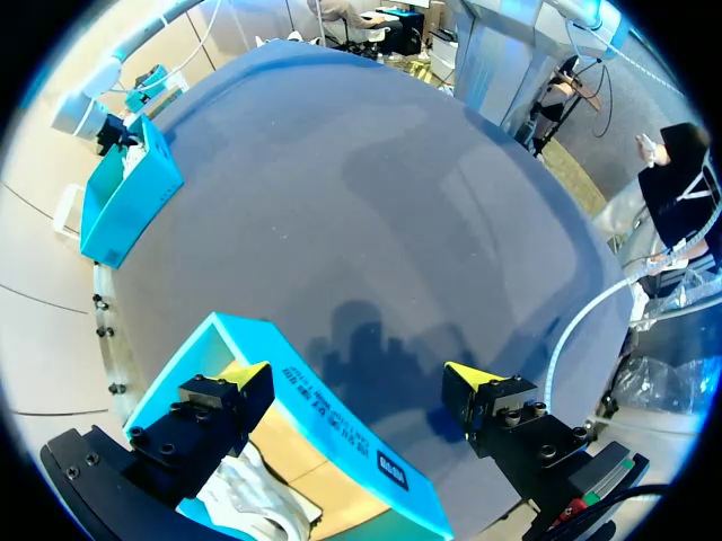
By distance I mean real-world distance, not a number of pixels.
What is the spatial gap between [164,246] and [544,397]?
795 mm

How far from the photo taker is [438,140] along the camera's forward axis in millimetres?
408

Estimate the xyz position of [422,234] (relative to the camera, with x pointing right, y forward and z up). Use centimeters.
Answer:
(9.8, 35.8, 6.3)

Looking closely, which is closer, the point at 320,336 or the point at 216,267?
the point at 320,336

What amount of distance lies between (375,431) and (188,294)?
1.267 ft

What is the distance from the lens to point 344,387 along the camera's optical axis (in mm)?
309

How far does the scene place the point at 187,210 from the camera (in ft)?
1.306

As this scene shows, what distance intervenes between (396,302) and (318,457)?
26.6 cm

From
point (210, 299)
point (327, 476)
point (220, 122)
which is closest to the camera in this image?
point (327, 476)

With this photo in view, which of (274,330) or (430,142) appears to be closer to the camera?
(274,330)

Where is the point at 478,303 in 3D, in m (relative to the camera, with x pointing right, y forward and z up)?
(0.181, 0.328, -0.042)

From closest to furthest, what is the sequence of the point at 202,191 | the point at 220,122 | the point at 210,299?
1. the point at 210,299
2. the point at 202,191
3. the point at 220,122

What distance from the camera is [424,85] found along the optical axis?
0.465 metres

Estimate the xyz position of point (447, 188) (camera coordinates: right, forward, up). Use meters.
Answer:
(0.154, 0.378, 0.152)

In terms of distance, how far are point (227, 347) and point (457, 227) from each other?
1.240 feet

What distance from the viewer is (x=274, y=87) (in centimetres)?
49.3

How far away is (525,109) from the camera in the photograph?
57.1 cm

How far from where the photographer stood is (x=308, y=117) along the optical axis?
1.445 ft

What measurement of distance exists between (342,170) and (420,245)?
19.1cm

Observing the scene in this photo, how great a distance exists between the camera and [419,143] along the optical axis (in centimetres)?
40.7

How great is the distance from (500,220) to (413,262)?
0.185 metres

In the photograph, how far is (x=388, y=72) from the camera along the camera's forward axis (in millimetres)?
486

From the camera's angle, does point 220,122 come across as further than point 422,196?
Yes
